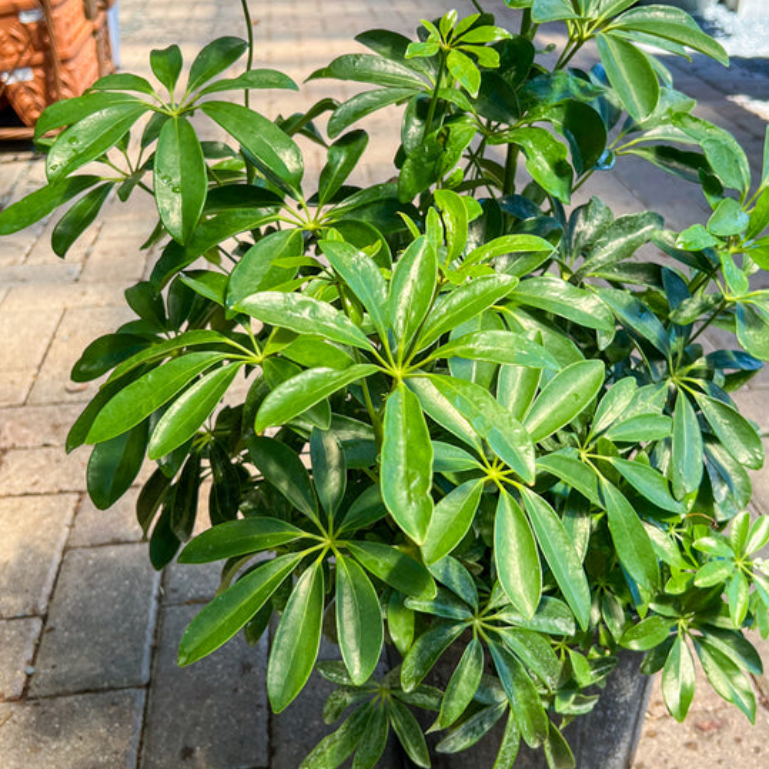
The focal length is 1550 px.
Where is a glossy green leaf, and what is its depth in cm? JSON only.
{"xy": [407, 464], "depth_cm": 149.6}
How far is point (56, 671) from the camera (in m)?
2.505
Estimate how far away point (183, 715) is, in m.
2.416
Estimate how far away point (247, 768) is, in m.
2.321
